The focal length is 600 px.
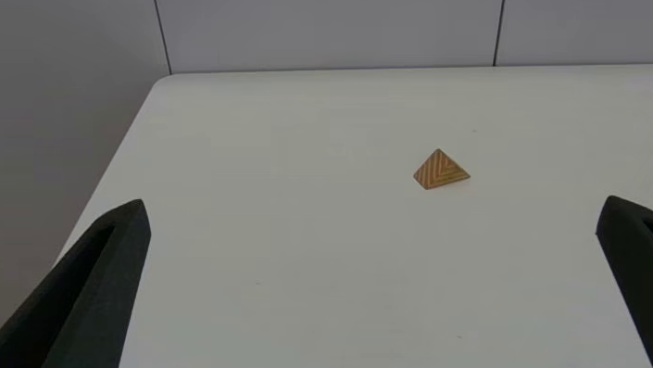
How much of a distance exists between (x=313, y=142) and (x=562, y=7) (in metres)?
0.34

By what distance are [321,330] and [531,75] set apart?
45.9 cm

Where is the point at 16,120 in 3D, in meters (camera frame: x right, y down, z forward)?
(-0.414, -0.083, 0.815)

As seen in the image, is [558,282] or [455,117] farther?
[455,117]

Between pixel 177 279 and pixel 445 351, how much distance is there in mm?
209

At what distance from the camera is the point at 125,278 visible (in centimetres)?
10.5

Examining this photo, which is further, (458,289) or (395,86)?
(395,86)

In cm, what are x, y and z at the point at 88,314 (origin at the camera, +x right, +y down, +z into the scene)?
(-3.5, 1.9, 8.6)

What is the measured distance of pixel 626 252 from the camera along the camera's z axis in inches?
4.38

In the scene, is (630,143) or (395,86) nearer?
(630,143)

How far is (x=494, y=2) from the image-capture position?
70.1 centimetres

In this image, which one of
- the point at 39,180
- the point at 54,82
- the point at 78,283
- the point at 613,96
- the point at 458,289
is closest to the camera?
the point at 78,283

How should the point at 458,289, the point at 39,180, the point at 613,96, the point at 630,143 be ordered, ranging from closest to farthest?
1. the point at 458,289
2. the point at 630,143
3. the point at 613,96
4. the point at 39,180

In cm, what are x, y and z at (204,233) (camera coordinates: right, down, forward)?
(-10.2, 4.2, 50.1)

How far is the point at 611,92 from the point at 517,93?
0.11 meters

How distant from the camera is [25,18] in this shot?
73.0cm

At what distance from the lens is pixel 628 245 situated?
0.363ft

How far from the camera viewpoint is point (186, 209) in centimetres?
52.9

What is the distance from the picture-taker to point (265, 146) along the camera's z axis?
0.61m

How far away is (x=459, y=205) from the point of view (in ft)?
1.71

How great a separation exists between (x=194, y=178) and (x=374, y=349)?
0.26 meters

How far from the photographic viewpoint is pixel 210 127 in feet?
2.11

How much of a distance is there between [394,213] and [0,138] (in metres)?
0.60
